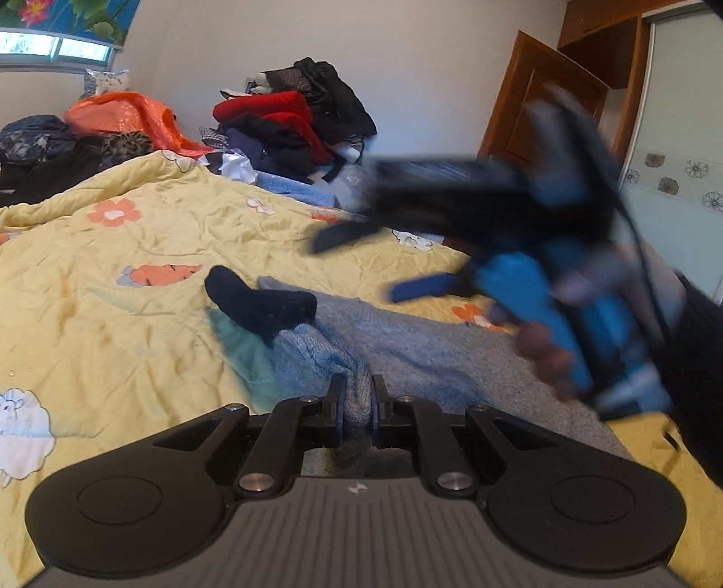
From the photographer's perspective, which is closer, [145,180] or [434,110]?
[145,180]

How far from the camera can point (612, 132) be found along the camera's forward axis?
1799mm

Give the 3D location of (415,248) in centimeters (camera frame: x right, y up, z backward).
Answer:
(12.0, 10.7, -67.4)

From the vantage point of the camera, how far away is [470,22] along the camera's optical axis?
1.759 m

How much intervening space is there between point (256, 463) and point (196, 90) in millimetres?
2865

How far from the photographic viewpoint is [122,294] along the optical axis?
0.854 feet

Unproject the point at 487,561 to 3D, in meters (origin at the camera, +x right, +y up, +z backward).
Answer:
(0.021, -0.040, -0.038)

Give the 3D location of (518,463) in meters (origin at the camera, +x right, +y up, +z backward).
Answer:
(0.035, -0.034, -0.060)

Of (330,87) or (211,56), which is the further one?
(211,56)

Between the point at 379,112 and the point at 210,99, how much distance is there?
1294mm

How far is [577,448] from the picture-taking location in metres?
0.061

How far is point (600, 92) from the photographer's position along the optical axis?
1.832 m

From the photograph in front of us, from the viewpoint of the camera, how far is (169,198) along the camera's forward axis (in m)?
0.504

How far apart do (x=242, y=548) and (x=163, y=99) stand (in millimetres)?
3041

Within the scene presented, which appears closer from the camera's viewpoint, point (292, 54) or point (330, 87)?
point (330, 87)

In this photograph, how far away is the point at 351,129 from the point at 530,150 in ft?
4.511

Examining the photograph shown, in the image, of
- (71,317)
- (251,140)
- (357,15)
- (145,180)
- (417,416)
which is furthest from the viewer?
(357,15)

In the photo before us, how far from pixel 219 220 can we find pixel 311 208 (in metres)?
0.291

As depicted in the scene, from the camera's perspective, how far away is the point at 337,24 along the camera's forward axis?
1830 mm

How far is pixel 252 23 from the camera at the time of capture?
1.813 m

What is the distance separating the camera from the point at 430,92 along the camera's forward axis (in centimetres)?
203.9

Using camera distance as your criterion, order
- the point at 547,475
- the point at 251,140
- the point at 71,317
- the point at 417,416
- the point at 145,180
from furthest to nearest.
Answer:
the point at 251,140 > the point at 145,180 > the point at 71,317 > the point at 417,416 > the point at 547,475

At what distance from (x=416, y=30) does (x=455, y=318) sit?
241.7 cm
